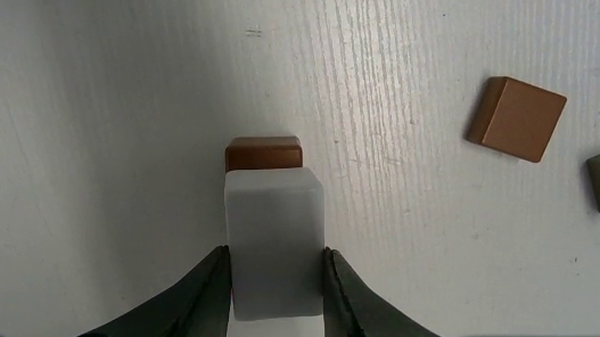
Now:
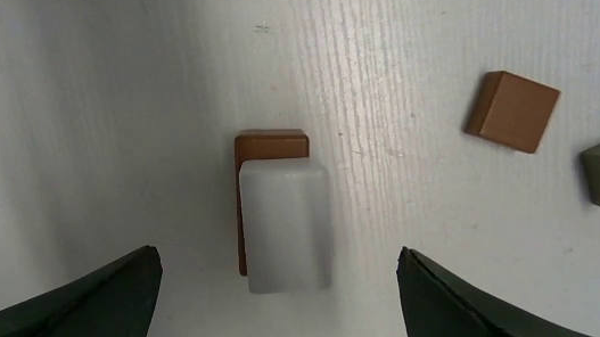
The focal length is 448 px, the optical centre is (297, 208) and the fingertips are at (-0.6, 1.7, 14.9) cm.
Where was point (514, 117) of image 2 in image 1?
[518, 125]
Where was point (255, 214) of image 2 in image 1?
[243, 230]
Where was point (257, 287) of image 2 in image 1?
[243, 311]
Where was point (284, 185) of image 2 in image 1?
[272, 201]
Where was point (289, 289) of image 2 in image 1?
[278, 308]
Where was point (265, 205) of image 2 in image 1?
[254, 222]
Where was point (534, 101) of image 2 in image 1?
[539, 109]
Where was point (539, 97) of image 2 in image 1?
[543, 104]
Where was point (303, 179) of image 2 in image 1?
[293, 196]
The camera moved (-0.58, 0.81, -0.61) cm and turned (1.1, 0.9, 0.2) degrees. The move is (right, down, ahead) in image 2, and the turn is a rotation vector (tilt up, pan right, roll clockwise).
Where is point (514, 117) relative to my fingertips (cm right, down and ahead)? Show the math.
Match in image 1: (518, 125)
Lens distortion: small
With the camera's turn undone = (518, 125) rotated by (-1.1, -0.9, -0.2) degrees = (508, 134)
Disparity in y = 134 - 117 = 17 px
Pixels from centre = 134 - 208 = -74 px
Depth = (focal length × move down - pixels from centre × move ahead) / disparity = (448 × 0.81 - (-74) × (-0.61)) / 17 = (362.88 - 45.14) / 17 = 317.74 / 17 = 18.7 cm
Right of the camera ≈ 9.2 cm
Down from the camera ≈ -3.9 cm
Offset = (right, down, depth) - fingertips = (9.2, -3.9, 18.7) - (-0.6, 1.7, 14.9) = (9.8, -5.6, 3.8) cm
If I closed now, would that point be between the fingertips? no
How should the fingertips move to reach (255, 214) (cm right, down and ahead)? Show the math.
Match in image 1: (243, 230)
Lens distortion: small
With the camera's turn undone = (243, 230) rotated by (-1.1, -0.9, -0.2) degrees = (236, 239)
Disparity in y = 239 - 214 = 25 px
Pixels from centre = 239 - 208 = 31 px
Depth = (focal length × move down - pixels from centre × move ahead) / disparity = (448 × 0.81 - 31 × (-0.61)) / 25 = (362.88 - (-18.91)) / 25 = 381.79 / 25 = 15.3 cm
Right of the camera = (x - centre x) × depth / focal length = (255 - 297) × 15.3 / 448 = -1.4 cm
Down from the camera = (y - centre y) × depth / focal length = (214 - 208) × 15.3 / 448 = 0.2 cm
Offset = (right, down, depth) - fingertips = (-1.4, 0.2, 15.3) - (-0.6, 1.7, 14.9) = (-0.8, -1.5, 0.4) cm
If I closed now, would that point be between the fingertips? maybe
